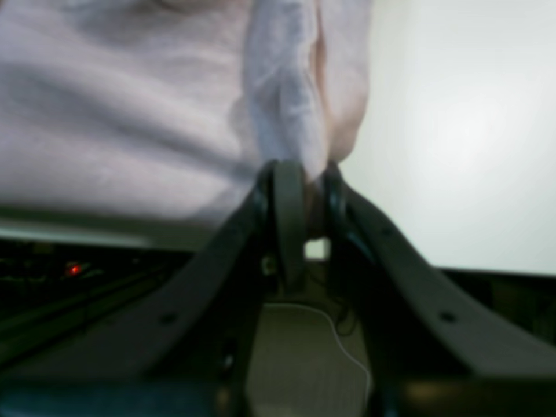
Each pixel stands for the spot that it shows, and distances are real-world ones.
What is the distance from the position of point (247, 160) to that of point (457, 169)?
0.318ft

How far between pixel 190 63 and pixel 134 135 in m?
0.04

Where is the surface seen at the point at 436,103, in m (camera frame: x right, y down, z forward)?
(0.075, -0.050, 0.142)

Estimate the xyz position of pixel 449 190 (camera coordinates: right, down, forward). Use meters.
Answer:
(0.080, -0.008, 0.140)

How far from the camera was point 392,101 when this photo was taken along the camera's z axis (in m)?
0.14

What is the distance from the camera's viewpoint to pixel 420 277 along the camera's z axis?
0.210ft

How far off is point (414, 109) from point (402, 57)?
0.084 feet

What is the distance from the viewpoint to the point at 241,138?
13.9cm

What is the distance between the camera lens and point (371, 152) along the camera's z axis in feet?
0.47

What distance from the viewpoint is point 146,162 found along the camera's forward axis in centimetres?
14.3

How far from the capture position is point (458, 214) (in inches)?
5.49

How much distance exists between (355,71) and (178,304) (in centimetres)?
11.3

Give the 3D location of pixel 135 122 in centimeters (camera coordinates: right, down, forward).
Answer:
(-5.9, -3.6, 14.1)

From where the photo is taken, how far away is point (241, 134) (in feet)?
0.46

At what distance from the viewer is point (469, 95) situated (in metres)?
0.14

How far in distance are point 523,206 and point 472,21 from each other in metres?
0.09

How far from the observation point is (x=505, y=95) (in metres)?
0.14

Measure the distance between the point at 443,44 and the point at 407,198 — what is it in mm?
77
